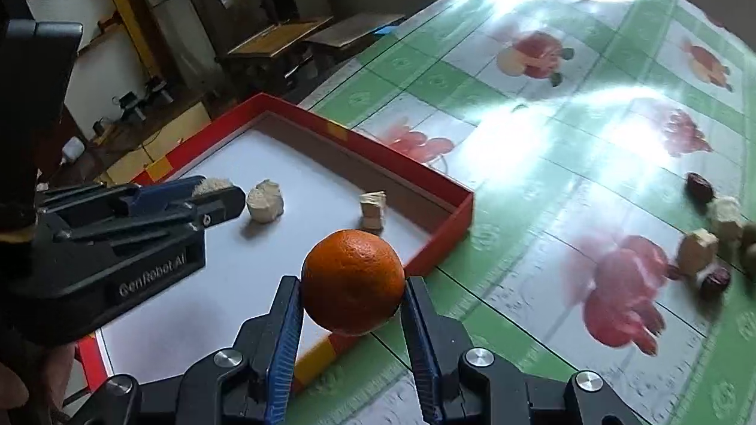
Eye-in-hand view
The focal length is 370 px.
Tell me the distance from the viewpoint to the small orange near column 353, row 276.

~10.7 centimeters.

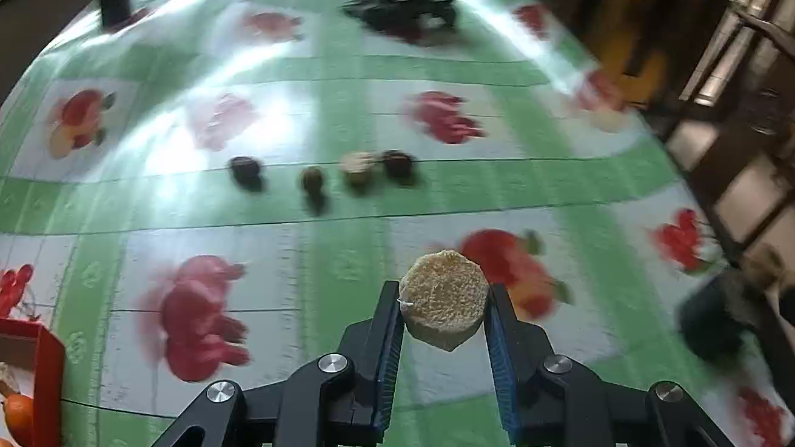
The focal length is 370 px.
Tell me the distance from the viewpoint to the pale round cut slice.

~10.8 centimeters.

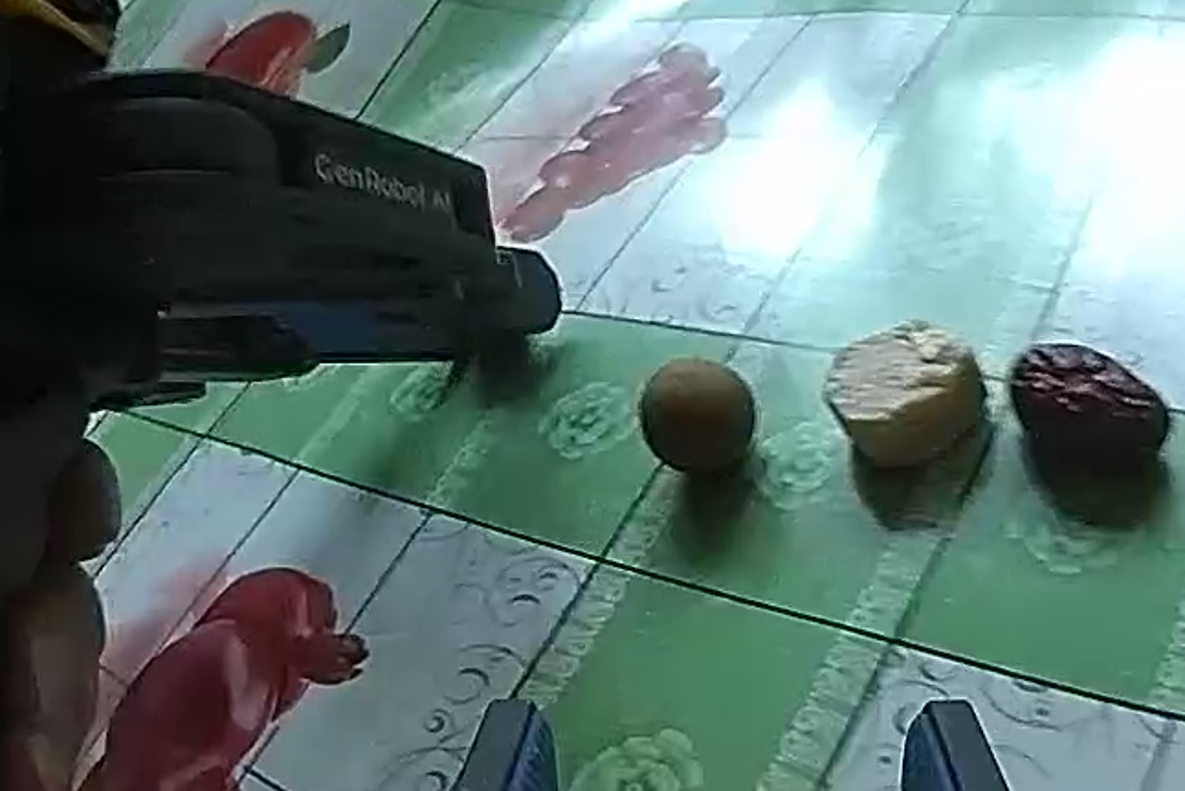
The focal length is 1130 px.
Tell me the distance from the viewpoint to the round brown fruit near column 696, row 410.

~20.5 centimeters.

